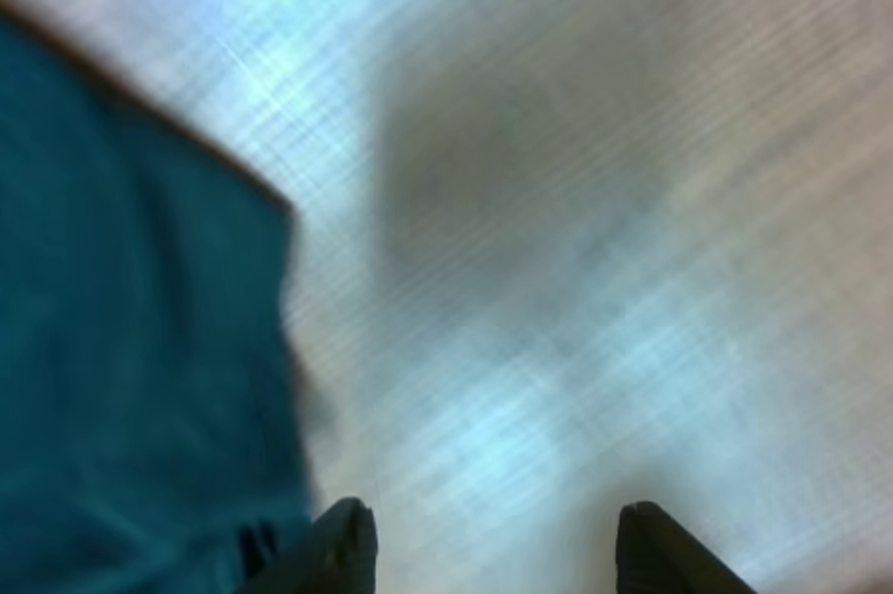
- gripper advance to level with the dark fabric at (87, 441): 8.2 cm.
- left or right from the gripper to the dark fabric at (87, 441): Left.
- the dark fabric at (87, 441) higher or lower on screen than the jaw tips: Higher.
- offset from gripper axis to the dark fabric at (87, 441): Left: 12.2 cm; down: 4.6 cm.
